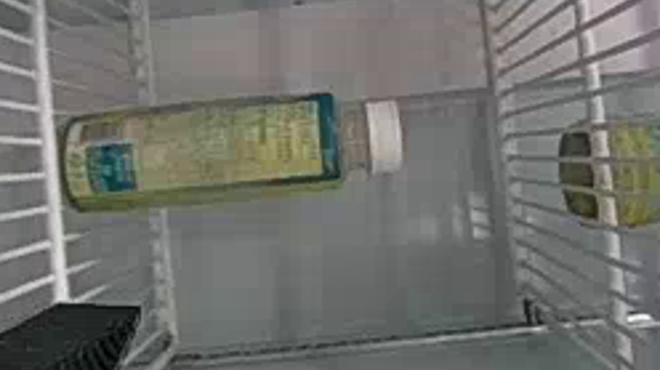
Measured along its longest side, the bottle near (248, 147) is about seven inches.
